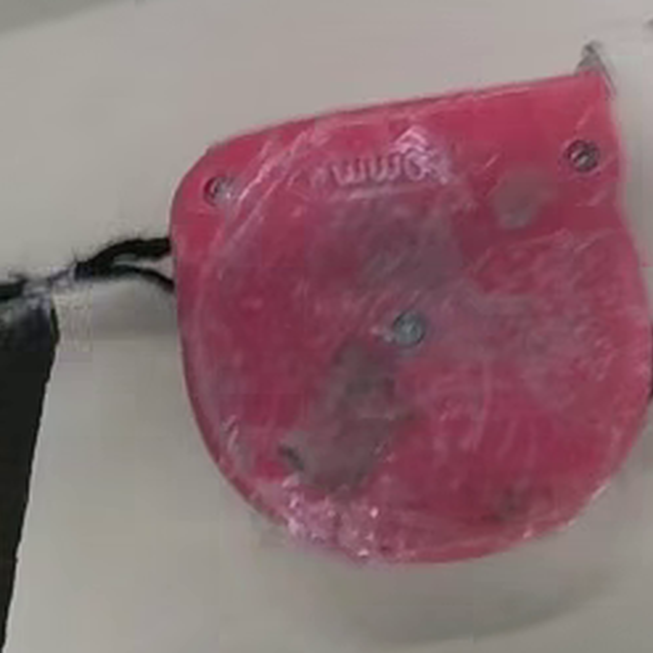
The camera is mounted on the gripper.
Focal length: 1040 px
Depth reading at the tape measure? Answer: 12.1 centimetres
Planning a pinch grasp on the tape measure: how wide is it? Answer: 5.4 centimetres
